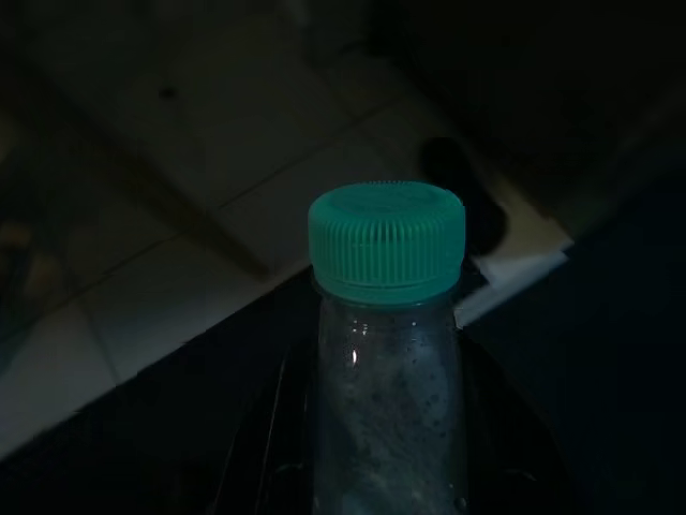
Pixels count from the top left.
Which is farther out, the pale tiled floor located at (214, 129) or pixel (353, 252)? The pale tiled floor located at (214, 129)
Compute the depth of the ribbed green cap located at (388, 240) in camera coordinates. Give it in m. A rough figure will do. 0.07 meters
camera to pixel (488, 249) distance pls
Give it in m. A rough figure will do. 0.69 meters
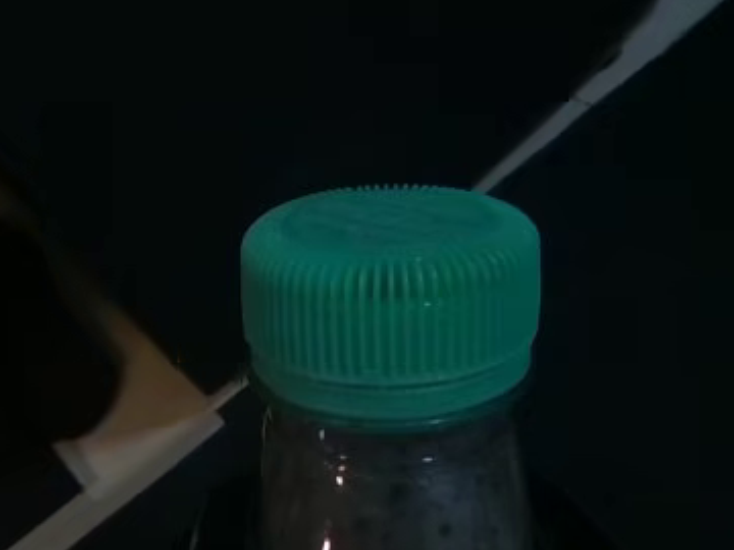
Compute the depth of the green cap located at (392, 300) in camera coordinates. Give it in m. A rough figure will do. 0.07 meters
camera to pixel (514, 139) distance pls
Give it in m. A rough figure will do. 0.75 meters
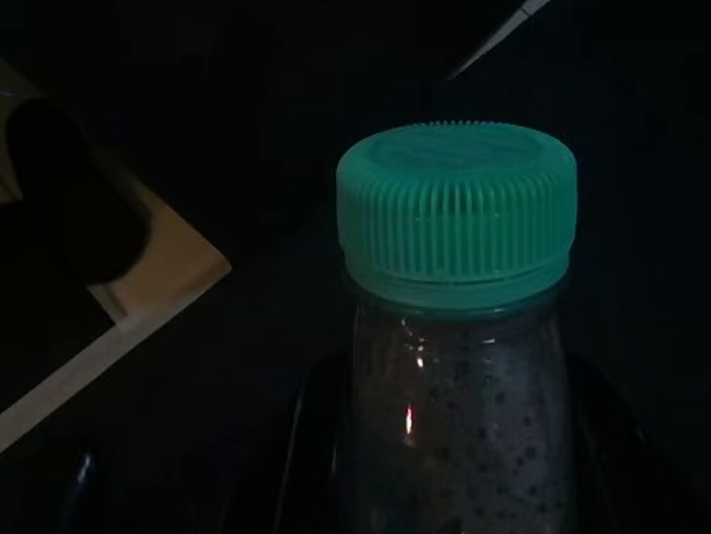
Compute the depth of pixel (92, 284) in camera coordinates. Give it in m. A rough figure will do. 0.69 meters
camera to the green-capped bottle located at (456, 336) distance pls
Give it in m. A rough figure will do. 0.07 meters
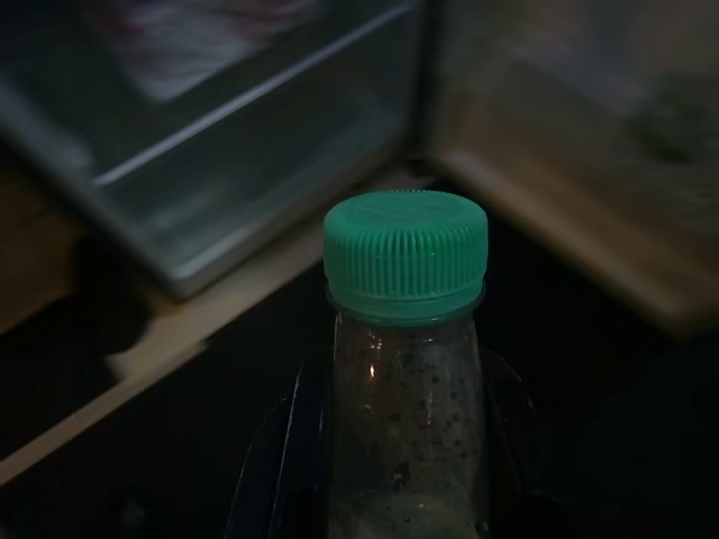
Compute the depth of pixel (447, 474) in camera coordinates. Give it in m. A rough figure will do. 0.08 meters
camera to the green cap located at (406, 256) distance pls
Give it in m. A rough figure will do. 0.07 meters
